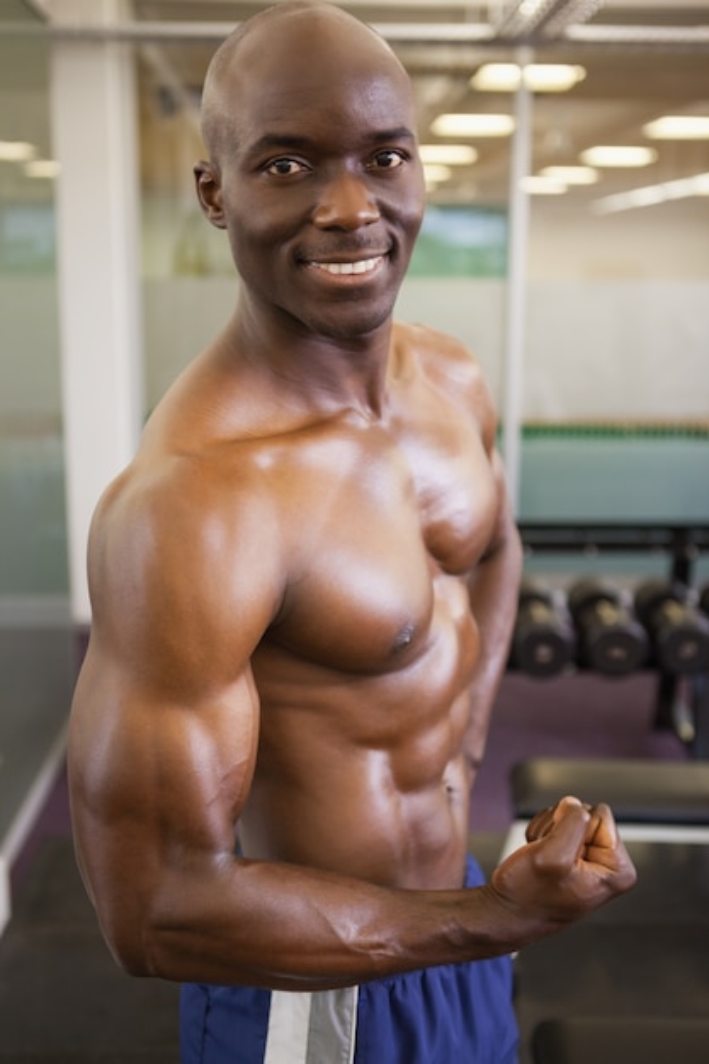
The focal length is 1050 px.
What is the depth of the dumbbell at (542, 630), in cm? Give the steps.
Edges: (536, 585), (536, 677)
True size ≈ 24.6 cm
Size in the image = 677 − 585 = 92 px
Depth = focal length × true size ÷ size in the image = 1050 × 24.6 ÷ 92 = 280.8 cm
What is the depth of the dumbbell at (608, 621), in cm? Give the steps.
Edges: (602, 582), (602, 675)
True size ≈ 25.1 cm
Size in the image = 675 − 582 = 93 px
Depth = focal length × true size ÷ size in the image = 1050 × 25.1 ÷ 93 = 283.4 cm
